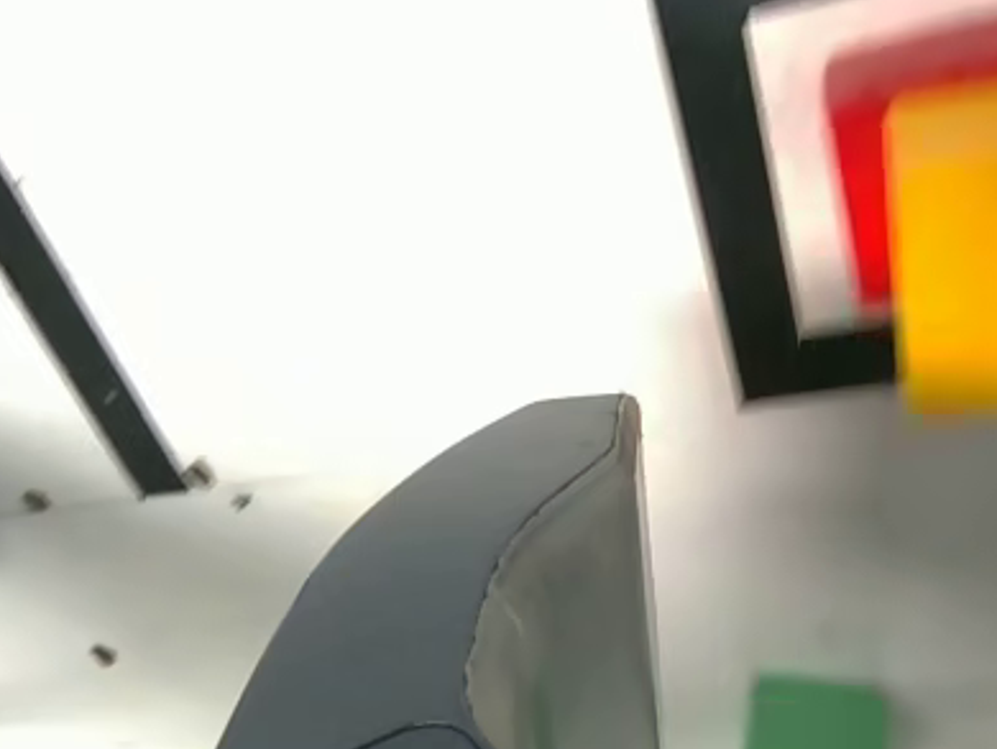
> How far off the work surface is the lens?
~22.0 centimetres.
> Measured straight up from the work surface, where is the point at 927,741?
~0.0 centimetres.
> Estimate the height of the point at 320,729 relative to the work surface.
~17.2 centimetres.
